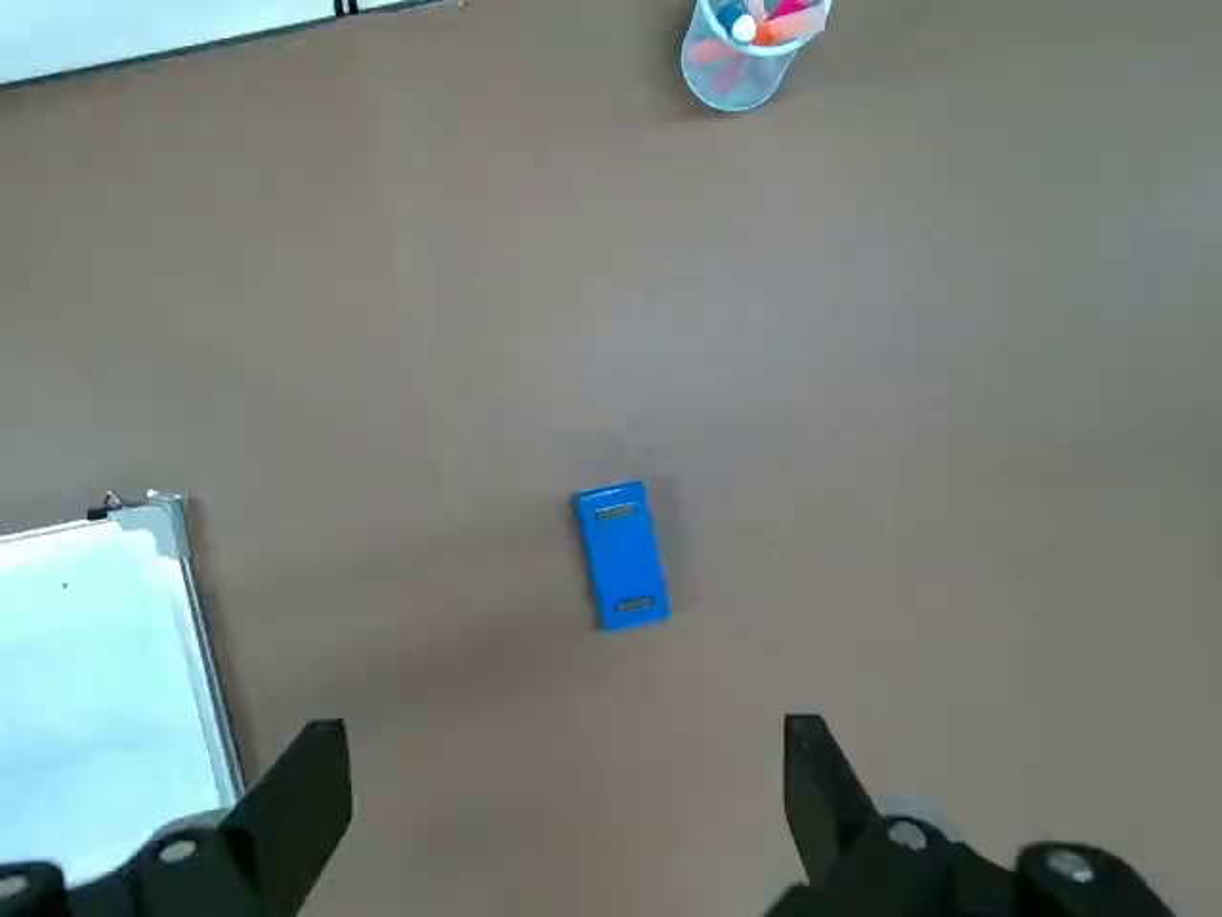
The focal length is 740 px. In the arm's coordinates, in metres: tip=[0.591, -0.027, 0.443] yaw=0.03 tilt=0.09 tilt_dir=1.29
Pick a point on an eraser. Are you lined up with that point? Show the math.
Eraser: pixel (623, 553)
Going straight down, the gripper lands at: (590, 517)
Offset right in the image ~ 0.024 m
Offset up in the image ~ -0.027 m
Image right, in the arm's axes = (cos(yaw), sin(yaw)) = (cos(0.03), sin(0.03)) = (1.000, 0.030)
Image up, in the arm's axes = (-sin(yaw), cos(yaw)) = (-0.030, 1.000)
Move = offset right * image right + offset up * image up = 0.024 * (1.000, 0.030) + (-0.027) * (-0.030, 1.000) = (0.025, -0.026) m
Target = tip + move = (0.591, -0.027) + (0.025, -0.026) = (0.616, -0.053) m
Distance to move = sqrt(0.025**2 + (-0.026)**2) = 0.036 m
Lined up (within 0.02 m)? 0.036 >= 0.02, so no
